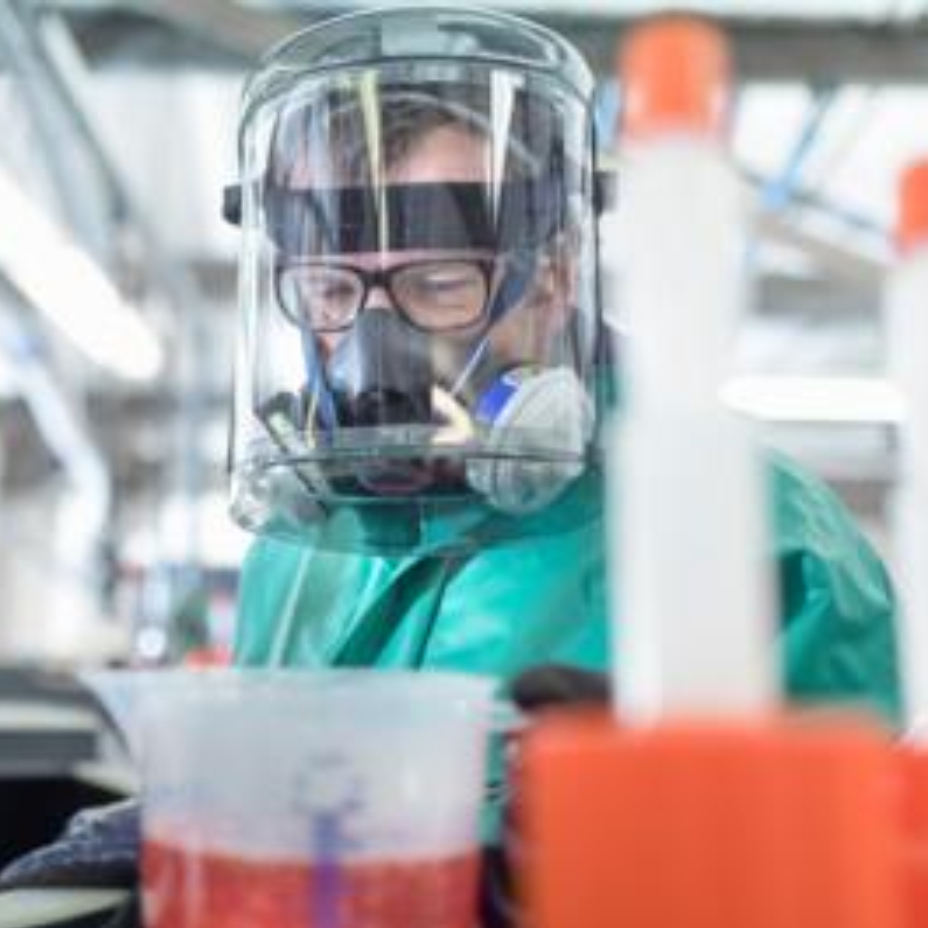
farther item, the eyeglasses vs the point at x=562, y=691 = eyeglasses
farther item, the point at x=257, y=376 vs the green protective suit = point at x=257, y=376
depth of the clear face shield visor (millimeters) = 1058
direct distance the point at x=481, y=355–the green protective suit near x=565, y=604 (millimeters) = 156
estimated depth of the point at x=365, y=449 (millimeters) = 1026
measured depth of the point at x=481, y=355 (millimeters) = 1053
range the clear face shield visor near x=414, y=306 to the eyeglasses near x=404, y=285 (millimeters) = 17
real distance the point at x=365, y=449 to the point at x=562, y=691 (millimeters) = 393
